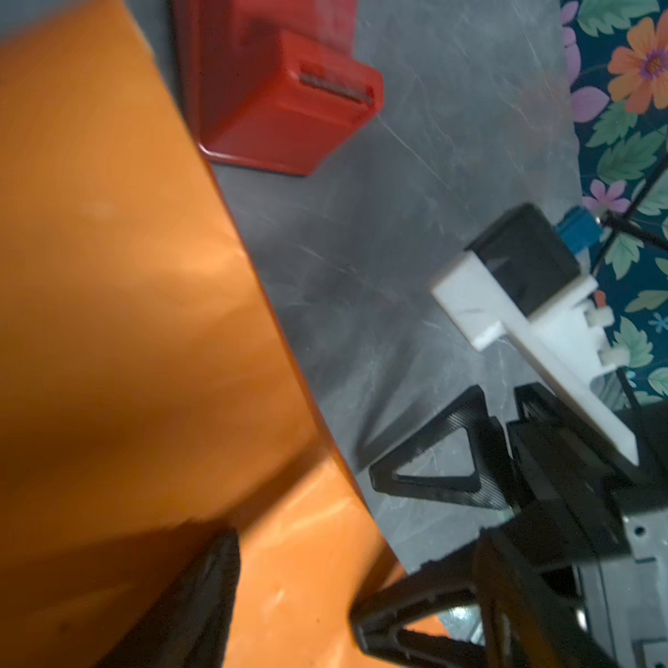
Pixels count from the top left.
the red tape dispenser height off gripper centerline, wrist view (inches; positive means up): 3.9
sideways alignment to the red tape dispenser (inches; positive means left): 1.1
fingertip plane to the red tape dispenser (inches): 2.9
